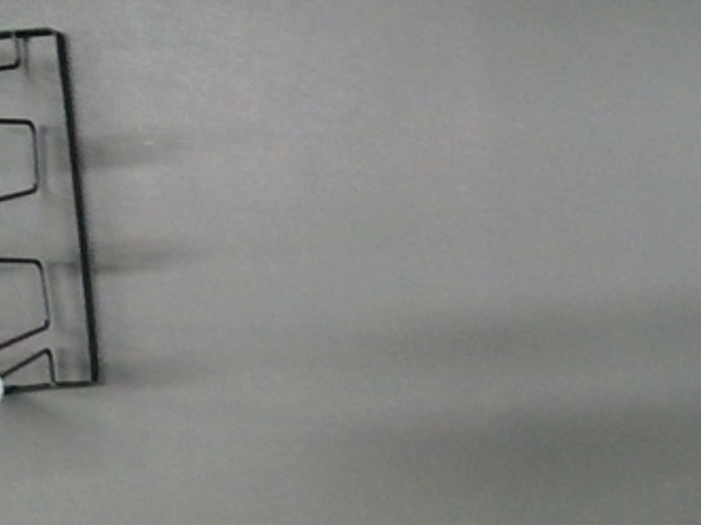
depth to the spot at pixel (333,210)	0.521 m
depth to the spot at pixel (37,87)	0.514 m
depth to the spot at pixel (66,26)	0.510 m
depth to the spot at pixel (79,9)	0.508 m
